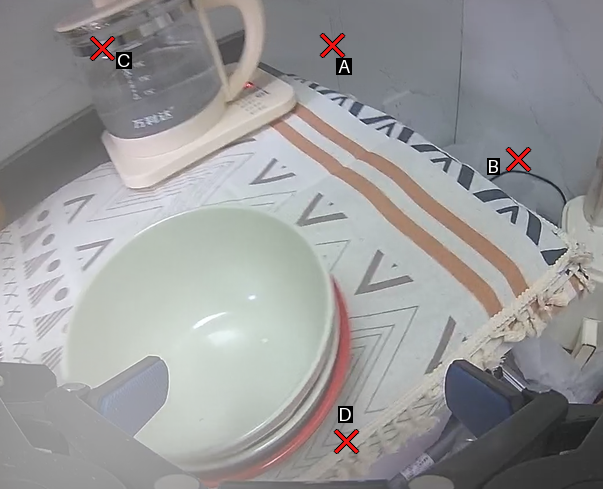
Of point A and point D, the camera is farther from point A.
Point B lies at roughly 93.2 centimeters from the camera.
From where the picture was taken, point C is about 33.8 centimeters away.
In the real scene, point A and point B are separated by 53.9 centimeters, point to point.
